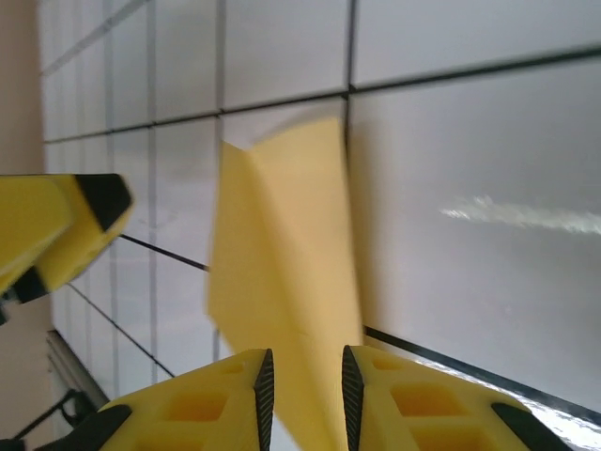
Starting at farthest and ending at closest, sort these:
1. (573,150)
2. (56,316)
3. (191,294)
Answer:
(56,316) → (191,294) → (573,150)

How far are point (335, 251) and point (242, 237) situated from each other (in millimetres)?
50

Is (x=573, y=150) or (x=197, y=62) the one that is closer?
(x=573, y=150)

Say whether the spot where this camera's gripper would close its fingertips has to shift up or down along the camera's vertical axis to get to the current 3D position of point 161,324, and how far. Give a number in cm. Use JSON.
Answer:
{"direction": "down", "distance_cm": 4.5}

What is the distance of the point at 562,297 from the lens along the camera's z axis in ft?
0.351

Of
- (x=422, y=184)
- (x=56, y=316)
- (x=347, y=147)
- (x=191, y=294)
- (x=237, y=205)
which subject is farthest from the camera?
(x=56, y=316)

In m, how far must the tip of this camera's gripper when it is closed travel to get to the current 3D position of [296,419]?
0.087

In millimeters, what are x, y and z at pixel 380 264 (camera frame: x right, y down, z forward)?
(33, 14, 151)

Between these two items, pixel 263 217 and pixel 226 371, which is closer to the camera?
pixel 226 371

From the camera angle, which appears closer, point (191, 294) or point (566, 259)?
point (566, 259)

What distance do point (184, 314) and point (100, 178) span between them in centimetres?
14.3

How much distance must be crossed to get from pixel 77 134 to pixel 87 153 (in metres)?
0.047

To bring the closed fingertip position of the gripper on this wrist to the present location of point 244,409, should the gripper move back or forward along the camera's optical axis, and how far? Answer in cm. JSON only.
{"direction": "back", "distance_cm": 3.1}

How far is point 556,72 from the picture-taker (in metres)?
0.105

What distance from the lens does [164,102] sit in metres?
0.278

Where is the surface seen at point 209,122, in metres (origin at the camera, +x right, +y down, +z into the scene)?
(-0.057, -0.068, 0.235)

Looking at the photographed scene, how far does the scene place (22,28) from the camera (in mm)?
575

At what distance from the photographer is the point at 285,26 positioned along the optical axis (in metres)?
0.181

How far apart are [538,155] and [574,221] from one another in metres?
0.021

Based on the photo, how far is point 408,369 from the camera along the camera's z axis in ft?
0.245

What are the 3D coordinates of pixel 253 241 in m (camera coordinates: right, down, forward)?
(-0.024, 0.006, 0.187)

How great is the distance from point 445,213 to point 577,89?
2.00 inches

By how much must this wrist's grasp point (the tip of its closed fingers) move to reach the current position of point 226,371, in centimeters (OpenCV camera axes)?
(-1.7, -0.5, -1.7)

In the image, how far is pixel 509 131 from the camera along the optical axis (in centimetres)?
11.4

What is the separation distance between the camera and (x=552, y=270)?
108mm

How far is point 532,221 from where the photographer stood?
0.365 feet

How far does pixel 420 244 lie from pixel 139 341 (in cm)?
30.5
